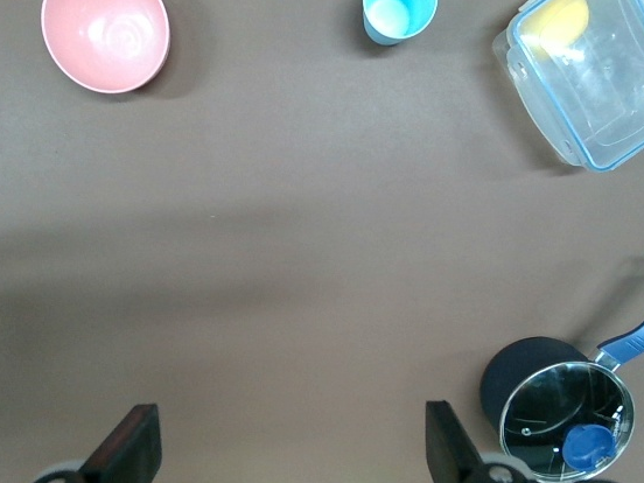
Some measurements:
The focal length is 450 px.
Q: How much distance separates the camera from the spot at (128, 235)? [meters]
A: 0.583 m
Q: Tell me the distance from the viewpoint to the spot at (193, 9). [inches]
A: 20.9 in
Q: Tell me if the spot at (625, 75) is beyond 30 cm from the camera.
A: Yes
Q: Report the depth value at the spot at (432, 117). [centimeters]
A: 55.8 cm
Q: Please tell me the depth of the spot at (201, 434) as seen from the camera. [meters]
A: 0.643 m
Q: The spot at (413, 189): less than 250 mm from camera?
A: No
